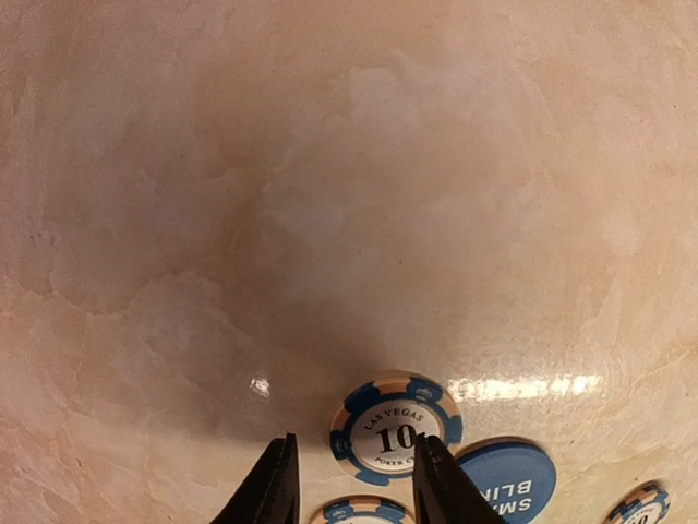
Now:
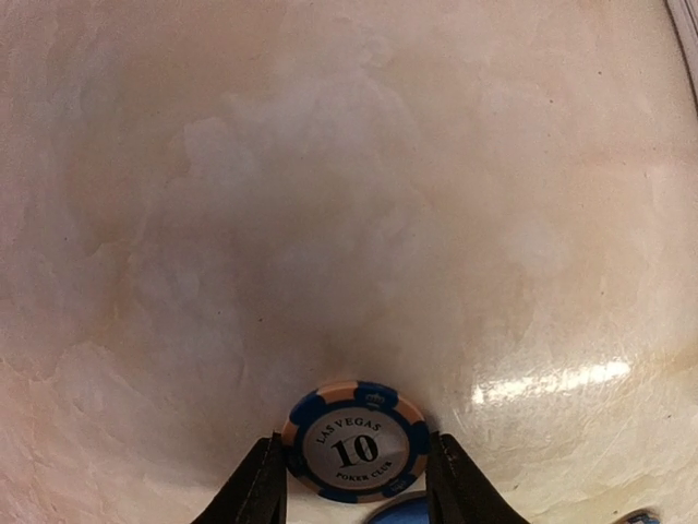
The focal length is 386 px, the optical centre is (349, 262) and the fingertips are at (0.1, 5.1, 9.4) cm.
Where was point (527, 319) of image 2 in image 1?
[607, 290]
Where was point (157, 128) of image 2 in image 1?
[319, 65]
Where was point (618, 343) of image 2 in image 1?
[662, 322]
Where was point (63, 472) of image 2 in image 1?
[107, 421]
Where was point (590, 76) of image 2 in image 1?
[668, 107]
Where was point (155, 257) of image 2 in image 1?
[297, 188]
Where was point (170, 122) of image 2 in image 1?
[335, 63]
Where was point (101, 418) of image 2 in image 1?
[182, 359]
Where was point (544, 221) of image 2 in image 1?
[630, 211]
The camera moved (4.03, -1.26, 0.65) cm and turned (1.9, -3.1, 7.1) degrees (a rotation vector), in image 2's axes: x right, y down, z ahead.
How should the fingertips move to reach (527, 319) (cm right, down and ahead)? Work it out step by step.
Same point in image 1: (607, 290)
Lens distortion: too large to triangulate
Depth ≈ 8.9 cm
Right of the camera ≈ 4.4 cm
Down from the camera ≈ 1.4 cm
From the fingertips = (right, down, depth) - fingertips = (4.4, 1.4, 8.9) - (0.1, 5.1, 9.4) = (4.3, -3.7, -0.5) cm
Between the fingers? no
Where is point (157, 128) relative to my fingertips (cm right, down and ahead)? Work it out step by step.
Same point in image 1: (319, 65)
Lens distortion: too large to triangulate
Depth ≈ 8.6 cm
Right of the camera ≈ -4.9 cm
Down from the camera ≈ -3.4 cm
From the fingertips = (right, down, depth) - fingertips = (-4.9, -3.4, 8.6) - (0.1, 5.1, 9.4) = (-5.0, -8.5, -0.8) cm
Between the fingers? no
